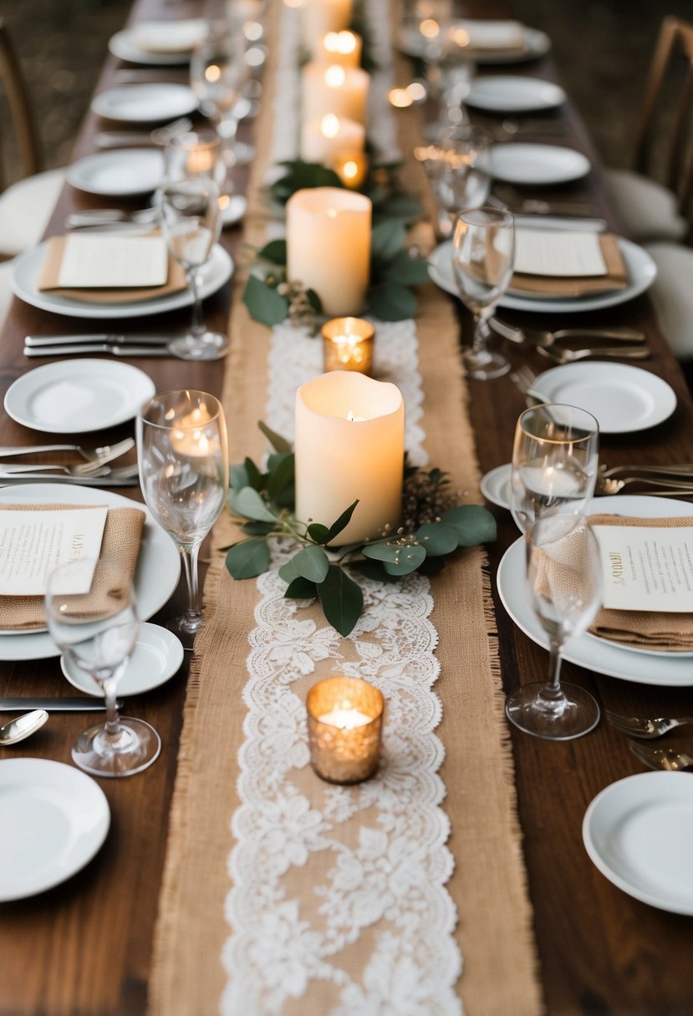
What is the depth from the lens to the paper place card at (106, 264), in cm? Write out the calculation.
Opposite edges: (61, 261), (168, 261)
Real size across the view ≈ 16.5 cm
Size in the image = 168 − 61 = 107 px
Focal length ≈ 1070 px
Depth = focal length × real size / size in the image = 1070 × 16.5 / 107 = 165.0 cm
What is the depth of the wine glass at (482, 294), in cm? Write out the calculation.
Opposite edges: (485, 207), (478, 379)
Real size across the view ≈ 23.1 cm
Size in the image = √((485 − 478)² + (379 − 207)²) = 172 px
Depth = focal length × real size / size in the image = 1070 × 23.1 / 172 = 143.7 cm
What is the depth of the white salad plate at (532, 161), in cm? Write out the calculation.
Opposite edges: (487, 161), (590, 169)
Real size across the view ≈ 20.8 cm
Size in the image = √((590 − 487)² + (169 − 161)²) = 103 px
Depth = focal length × real size / size in the image = 1070 × 20.8 / 103 = 216.1 cm
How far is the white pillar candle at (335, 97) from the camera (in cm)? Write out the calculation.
Opposite edges: (302, 93), (367, 93)
Real size across the view ≈ 12.2 cm
Size in the image = 367 − 302 = 65 px
Depth = focal length × real size / size in the image = 1070 × 12.2 / 65 = 200.8 cm
